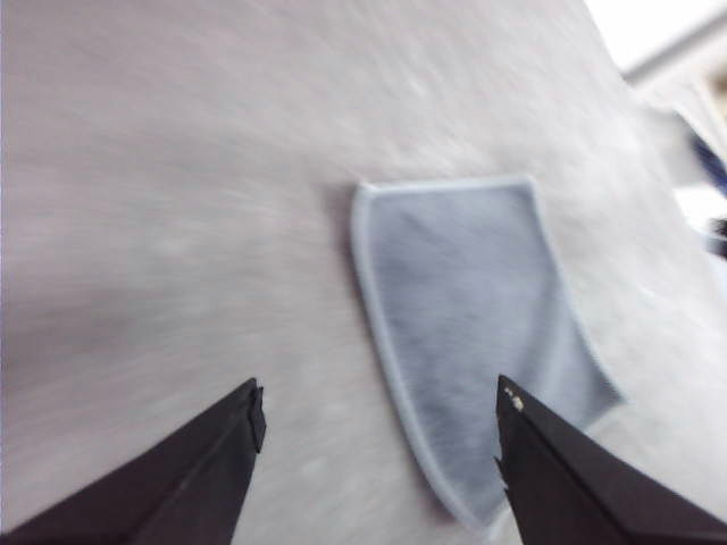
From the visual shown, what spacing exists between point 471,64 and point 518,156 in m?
0.106

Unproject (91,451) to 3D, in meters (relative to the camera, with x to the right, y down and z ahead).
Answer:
(-0.112, 0.070, 0.202)

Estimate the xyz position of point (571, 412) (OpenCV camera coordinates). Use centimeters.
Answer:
(15.3, 11.2, 41.1)

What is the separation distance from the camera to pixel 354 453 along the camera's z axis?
0.908ft

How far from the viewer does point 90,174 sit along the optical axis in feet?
0.790

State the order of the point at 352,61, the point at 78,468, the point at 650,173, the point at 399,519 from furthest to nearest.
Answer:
the point at 650,173
the point at 352,61
the point at 399,519
the point at 78,468

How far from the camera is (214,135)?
293 millimetres

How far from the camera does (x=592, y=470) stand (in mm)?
84

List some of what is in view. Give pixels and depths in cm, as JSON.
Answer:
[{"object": "cloth", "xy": [473, 340], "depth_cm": 36.9}]

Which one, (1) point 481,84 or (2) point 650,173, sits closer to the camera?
(1) point 481,84

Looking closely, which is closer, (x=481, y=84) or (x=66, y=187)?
(x=66, y=187)

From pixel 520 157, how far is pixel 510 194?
63 millimetres

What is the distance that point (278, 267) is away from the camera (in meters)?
0.289

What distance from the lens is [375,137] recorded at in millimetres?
385

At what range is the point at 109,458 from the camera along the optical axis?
0.205 meters

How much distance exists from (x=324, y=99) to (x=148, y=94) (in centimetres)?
12.5

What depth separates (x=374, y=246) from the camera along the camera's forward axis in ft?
1.125

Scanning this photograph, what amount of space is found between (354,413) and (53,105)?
0.213m
